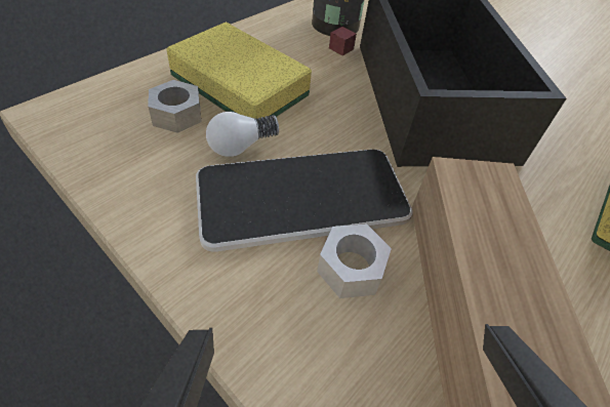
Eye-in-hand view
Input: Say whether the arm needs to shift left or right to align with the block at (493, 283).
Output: right
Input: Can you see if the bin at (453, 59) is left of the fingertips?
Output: no
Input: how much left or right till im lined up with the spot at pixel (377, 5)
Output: right: 5.2 centimetres
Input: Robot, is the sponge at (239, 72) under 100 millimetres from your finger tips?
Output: no
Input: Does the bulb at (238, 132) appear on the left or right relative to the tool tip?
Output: left
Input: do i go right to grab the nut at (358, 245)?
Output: yes
